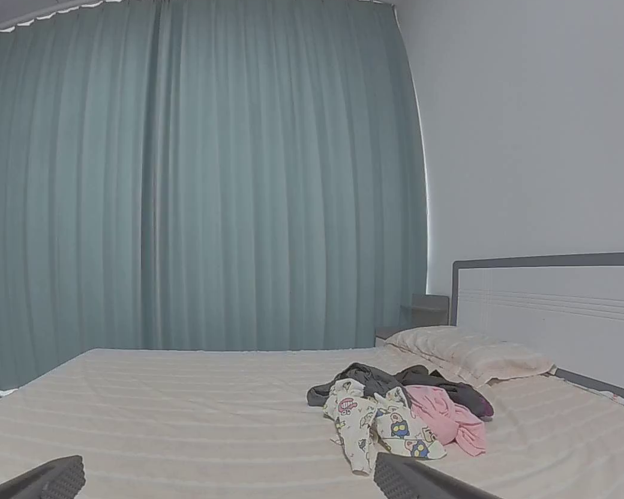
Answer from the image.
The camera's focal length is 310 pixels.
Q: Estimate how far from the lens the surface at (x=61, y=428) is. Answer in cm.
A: Estimated at 47.5 centimetres.
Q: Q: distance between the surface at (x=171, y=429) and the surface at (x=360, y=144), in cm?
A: Looks like 193.5 centimetres.
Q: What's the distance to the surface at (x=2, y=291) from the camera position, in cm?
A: Looks like 135.9 centimetres.
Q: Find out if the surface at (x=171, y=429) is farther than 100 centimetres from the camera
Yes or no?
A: no
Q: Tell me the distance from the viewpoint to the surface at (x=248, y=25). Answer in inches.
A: The depth is 77.2 inches.
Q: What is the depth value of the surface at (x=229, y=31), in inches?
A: Maybe 75.7 inches.
